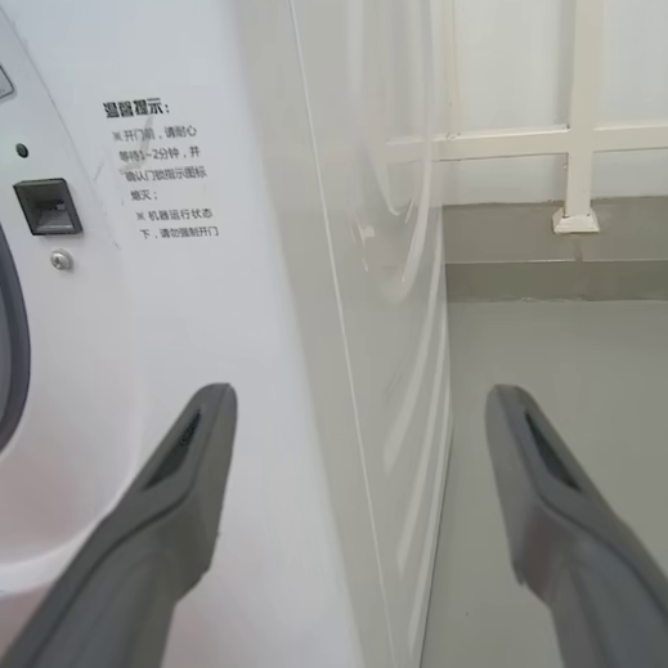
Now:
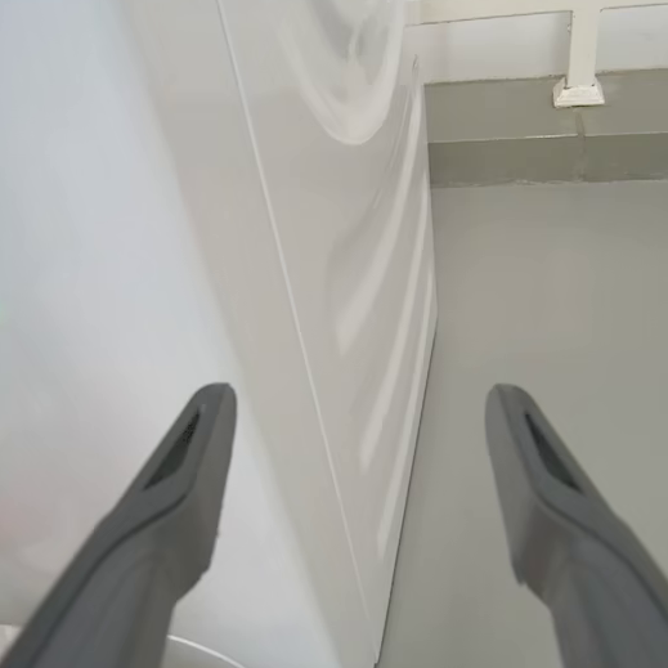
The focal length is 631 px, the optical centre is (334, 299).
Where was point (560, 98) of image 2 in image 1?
[559, 225]
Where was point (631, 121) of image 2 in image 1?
[625, 248]
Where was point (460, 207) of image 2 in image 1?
[471, 322]
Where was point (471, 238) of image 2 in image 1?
[482, 352]
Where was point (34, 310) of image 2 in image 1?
hidden
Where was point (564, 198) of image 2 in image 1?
[566, 316]
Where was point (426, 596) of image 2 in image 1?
out of view
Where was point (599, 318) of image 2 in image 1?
[599, 430]
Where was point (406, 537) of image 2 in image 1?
[427, 634]
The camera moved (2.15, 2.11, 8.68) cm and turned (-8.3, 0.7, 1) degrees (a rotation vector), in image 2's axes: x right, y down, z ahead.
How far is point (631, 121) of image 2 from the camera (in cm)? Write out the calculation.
Same point in image 1: (625, 248)
Lens distortion: small
Without the rotation = (625, 248) rotated by (8.3, -0.7, -1) degrees = (621, 150)
Shift in y = 150 − 121 = 29 px
Pixels from centre = 150 − 299 = -149 px
Depth = (focal length × move down − pixels from centre × move ahead) / shift = (631 × 2.11 − (-149) × 8.68) / 29 = (1331.41 − (-1293.32)) / 29 = 2624.73 / 29 = 90.5 cm
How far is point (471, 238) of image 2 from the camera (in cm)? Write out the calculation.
Same point in image 1: (482, 352)
Lens distortion: small
Without the rotation = (482, 352) rotated by (8.3, -0.7, -1) degrees = (474, 258)
Shift in y = 258 − 238 = 20 px
Pixels from centre = 258 − 299 = -41 px
Depth = (focal length × move down − pixels from centre × move ahead) / shift = (631 × 2.11 − (-41) × 8.68) / 20 = (1331.41 − (-355.88)) / 20 = 1687.29 / 20 = 84.4 cm
